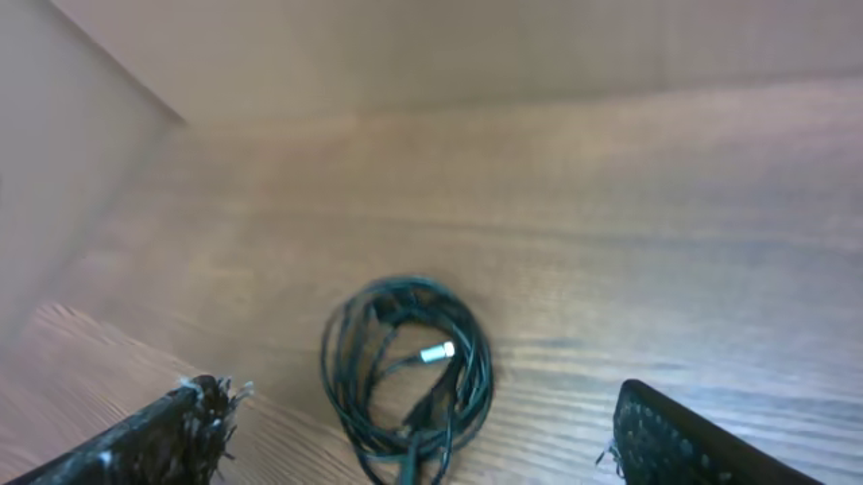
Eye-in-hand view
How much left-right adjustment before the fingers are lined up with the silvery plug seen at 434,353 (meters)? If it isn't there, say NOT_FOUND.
About 0.004 m right, I think.

